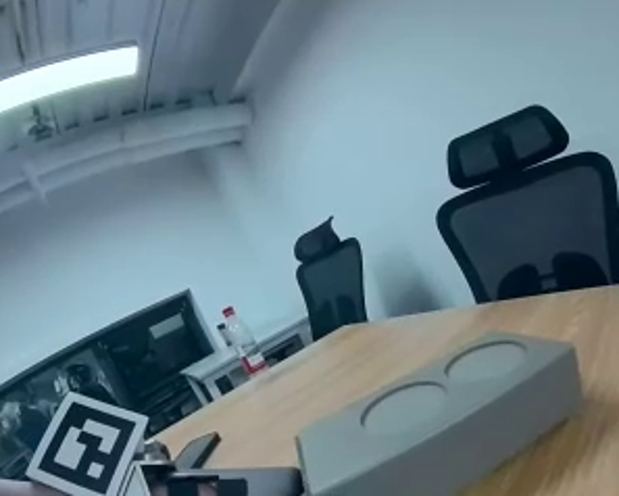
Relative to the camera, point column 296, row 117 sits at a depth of 89.2 inches.
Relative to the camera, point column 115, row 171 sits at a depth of 107.8 inches.
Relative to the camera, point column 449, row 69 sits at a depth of 53.3 inches.
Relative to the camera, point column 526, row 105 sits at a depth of 44.5 inches.
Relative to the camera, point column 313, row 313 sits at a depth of 70.1 inches.
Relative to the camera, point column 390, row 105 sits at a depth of 65.1 inches.
